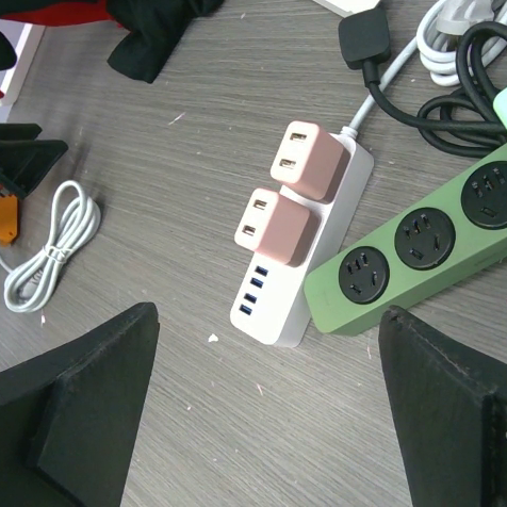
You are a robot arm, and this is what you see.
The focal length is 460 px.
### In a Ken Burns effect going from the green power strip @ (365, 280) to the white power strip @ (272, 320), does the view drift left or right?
Left.

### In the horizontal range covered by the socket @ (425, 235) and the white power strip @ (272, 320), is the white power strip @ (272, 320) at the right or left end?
Left.

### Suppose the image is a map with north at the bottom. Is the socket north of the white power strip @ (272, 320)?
No.

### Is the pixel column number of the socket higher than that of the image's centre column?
Yes.

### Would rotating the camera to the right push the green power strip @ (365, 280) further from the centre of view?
No.

